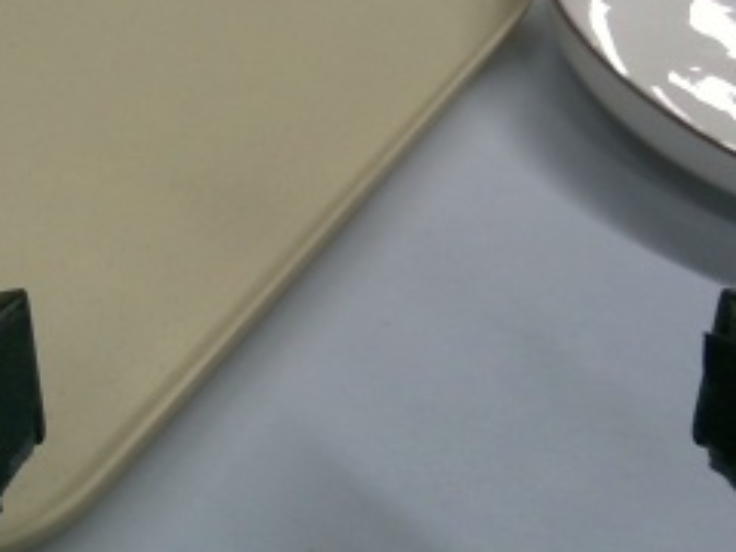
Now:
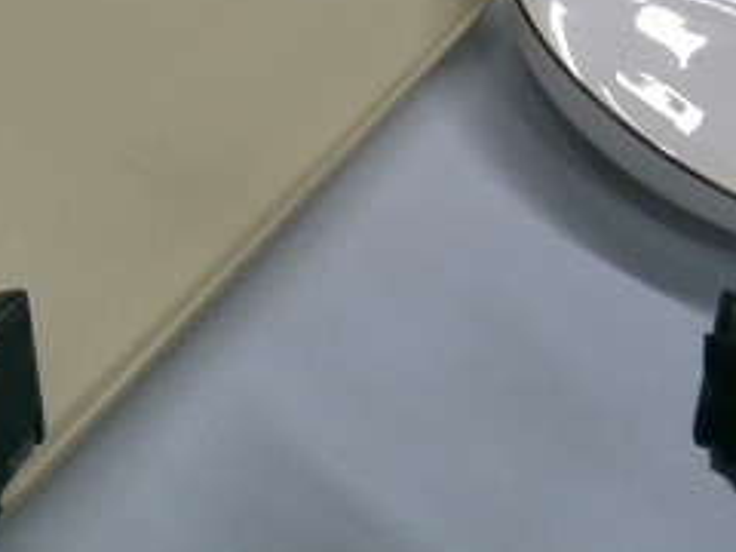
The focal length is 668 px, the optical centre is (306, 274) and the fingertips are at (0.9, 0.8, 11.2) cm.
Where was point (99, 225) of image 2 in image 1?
[150, 239]
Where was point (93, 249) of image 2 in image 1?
[146, 262]
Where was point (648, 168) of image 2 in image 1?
[706, 162]
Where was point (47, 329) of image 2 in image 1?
[111, 337]
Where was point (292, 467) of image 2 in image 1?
[342, 472]
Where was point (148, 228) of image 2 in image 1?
[198, 240]
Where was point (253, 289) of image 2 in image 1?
[304, 296]
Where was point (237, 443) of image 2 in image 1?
[291, 446]
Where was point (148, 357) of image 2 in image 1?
[207, 361]
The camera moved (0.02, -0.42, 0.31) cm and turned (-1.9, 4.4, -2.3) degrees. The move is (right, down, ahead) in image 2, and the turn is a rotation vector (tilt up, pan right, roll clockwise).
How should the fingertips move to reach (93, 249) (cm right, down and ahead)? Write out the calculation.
In image 1: (146, 262)
Lens distortion: small
Corrected for the turn = (146, 262) rotated by (1.9, -4.4, 2.3) degrees = (91, 232)
Parallax in y = 232 − 249 = -17 px
Pixels from centre = 232 − 274 = -42 px
Depth = (focal length × move down − pixels from centre × move ahead) ÷ parallax = (668 × (-0.42) − (-42) × 0.31) ÷ (-17) = (-280.56 − (-13.02)) ÷ (-17) = -267.54 ÷ (-17) = 15.7 cm
Right of the camera = (x − centre x) × depth ÷ focal length = (93 − 306) × 15.7 ÷ 668 = -5.0 cm
Down from the camera = (y − centre y) × depth ÷ focal length = (249 − 274) × 15.7 ÷ 668 = -0.6 cm
Offset = (right, down, depth) − fingertips = (-5.0, -0.6, 15.7) − (0.9, 0.8, 11.2) = (-5.9, -1.4, 4.5) cm
If I closed now, would that point be between the fingertips? no
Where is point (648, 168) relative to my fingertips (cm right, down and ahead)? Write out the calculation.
In image 1: (706, 162)
Lens distortion: small
Corrected for the turn = (706, 162) rotated by (1.9, -4.4, 2.3) degrees = (646, 159)
Parallax in y = 159 − 168 = -9 px, too small to triangulate
Depth ≈ 18.0 cm
Right of the camera = (x − centre x) × depth ÷ focal length = (648 − 306) × 18.0 ÷ 668 = 9.2 cm
Down from the camera = (y − centre y) × depth ÷ focal length = (168 − 274) × 18.0 ÷ 668 = -2.9 cm
Offset = (right, down, depth) − fingertips = (9.2, -2.9, 18.0) − (0.9, 0.8, 11.2) = (8.3, -3.7, 6.8) cm
If I closed now, would that point be between the fingertips? no
